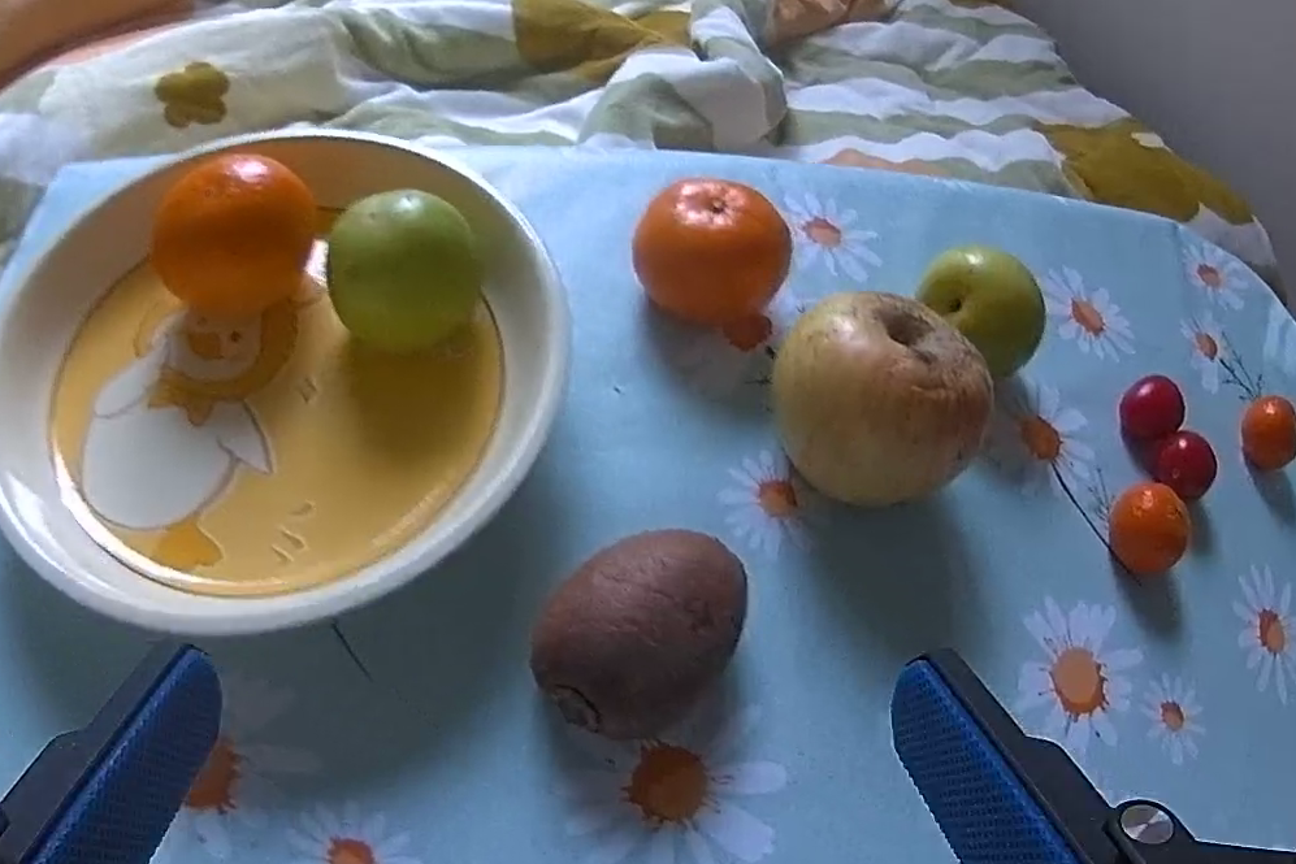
Would a ruler show the green fruit at (403, 250) as wider than 100 mm? no
I want to know how far the brown kiwi at (633, 637) is from the camera. [millimeters] 194
Distance from the green fruit at (403, 250) to the brown kiwi at (633, 637)? [millimeters] 133
